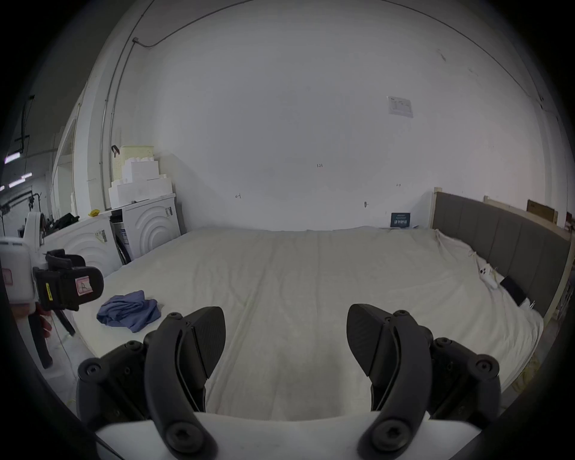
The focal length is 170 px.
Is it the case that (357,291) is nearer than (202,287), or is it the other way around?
(357,291)

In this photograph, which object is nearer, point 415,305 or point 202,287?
point 415,305

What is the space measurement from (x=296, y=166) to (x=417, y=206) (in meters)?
1.02

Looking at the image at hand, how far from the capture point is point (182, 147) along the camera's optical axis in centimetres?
126.5

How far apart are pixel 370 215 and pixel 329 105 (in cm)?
88.7

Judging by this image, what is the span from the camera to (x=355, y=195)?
1181mm

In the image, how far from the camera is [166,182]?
1.24 m

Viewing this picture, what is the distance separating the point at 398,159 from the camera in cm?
104.1

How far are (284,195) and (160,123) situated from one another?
5.093 feet

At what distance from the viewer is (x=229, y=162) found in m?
1.25

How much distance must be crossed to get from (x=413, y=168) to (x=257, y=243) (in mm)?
1276

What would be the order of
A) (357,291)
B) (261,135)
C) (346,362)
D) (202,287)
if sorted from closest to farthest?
1. (346,362)
2. (357,291)
3. (202,287)
4. (261,135)

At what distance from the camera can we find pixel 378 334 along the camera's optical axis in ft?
0.23

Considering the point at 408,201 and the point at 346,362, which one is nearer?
the point at 346,362

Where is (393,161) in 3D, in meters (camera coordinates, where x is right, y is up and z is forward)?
(0.788, 0.514, 1.055)

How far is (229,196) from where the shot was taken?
133.6 cm

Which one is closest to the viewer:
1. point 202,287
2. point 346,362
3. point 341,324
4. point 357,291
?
point 346,362

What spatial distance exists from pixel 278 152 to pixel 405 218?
3.650ft

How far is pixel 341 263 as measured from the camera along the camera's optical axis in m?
0.72

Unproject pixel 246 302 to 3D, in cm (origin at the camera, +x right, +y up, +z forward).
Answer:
(-13.3, -23.4, 51.0)

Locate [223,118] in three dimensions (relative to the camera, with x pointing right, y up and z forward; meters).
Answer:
(-0.523, 0.914, 1.138)

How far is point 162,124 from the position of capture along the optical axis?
3.963ft

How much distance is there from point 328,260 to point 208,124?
55.47 inches
